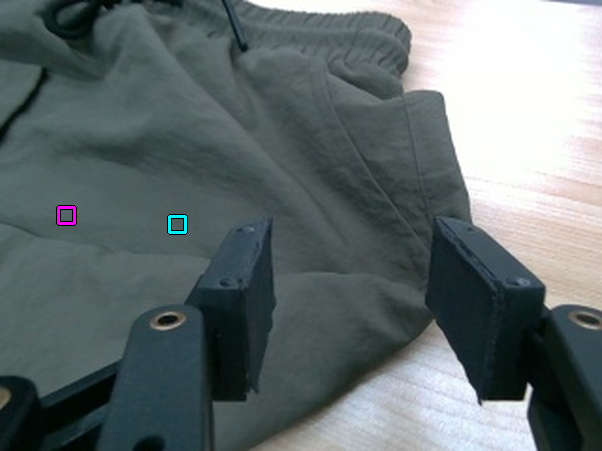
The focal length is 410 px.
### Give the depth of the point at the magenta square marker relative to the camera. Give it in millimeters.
212

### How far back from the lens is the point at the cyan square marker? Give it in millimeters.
201

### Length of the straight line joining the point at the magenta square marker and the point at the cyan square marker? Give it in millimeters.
60

